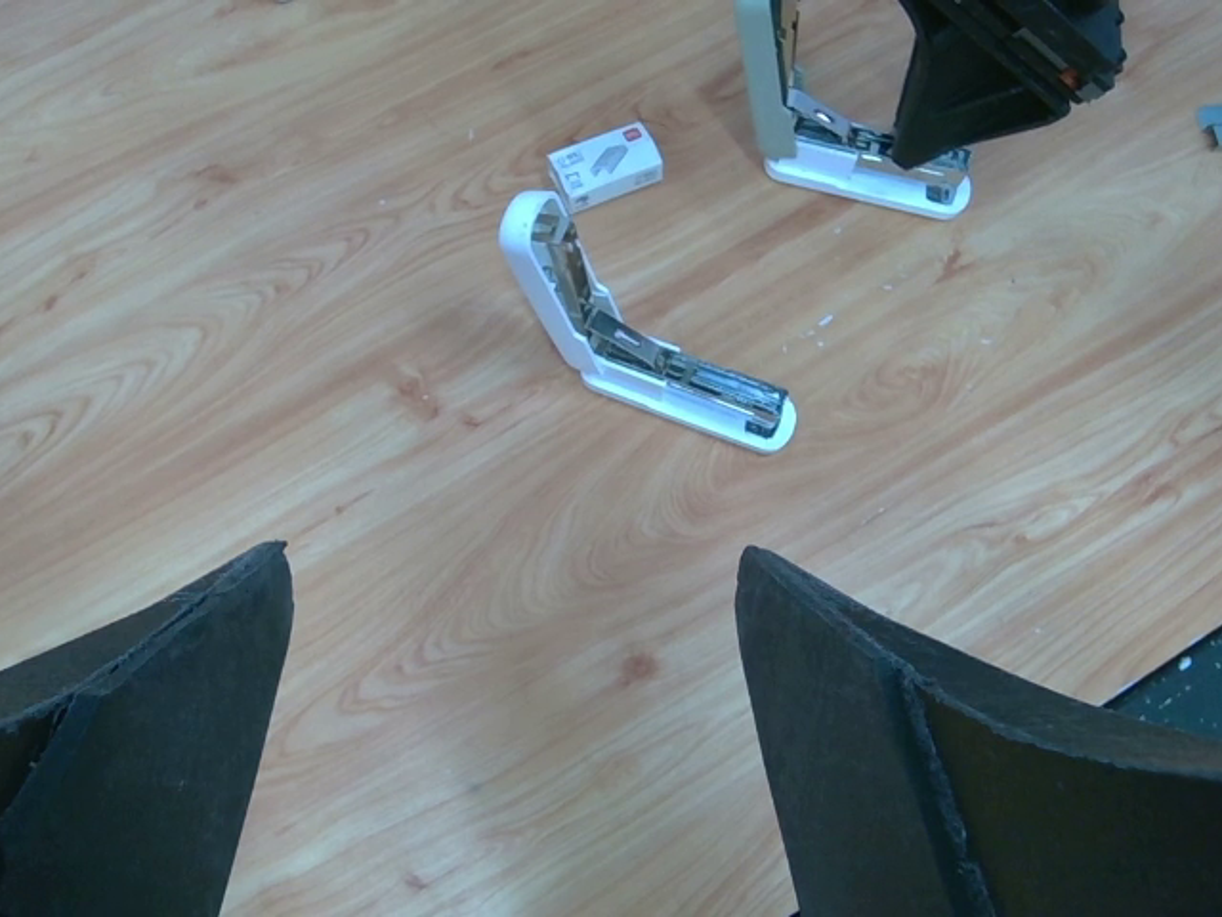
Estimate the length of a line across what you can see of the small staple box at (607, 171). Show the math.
Physical size ~ 3.3 cm
Opposite edges: (595, 138), (616, 195)
Apparent size = sqrt((616 - 595)**2 + (195 - 138)**2) = 61 px
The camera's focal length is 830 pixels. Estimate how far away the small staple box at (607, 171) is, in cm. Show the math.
Depth = focal length * physical size / apparent size = 830 * 3.3 / 61 = 44.9 cm
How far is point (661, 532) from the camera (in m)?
0.387
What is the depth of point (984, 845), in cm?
7.2
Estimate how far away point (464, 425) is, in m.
0.409
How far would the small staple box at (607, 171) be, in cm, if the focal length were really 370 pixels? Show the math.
Depth = focal length * physical size / apparent size = 370 * 3.3 / 61 = 20.0 cm
